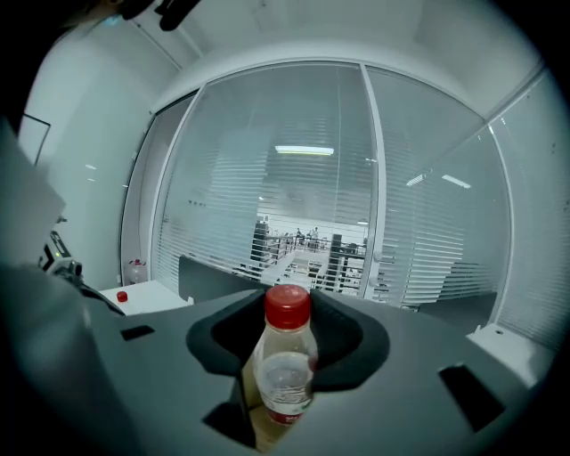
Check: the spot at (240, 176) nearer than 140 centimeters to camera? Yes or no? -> yes
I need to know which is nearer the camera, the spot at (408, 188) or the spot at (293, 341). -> the spot at (293, 341)
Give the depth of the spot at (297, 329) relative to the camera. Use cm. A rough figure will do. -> 7 centimeters
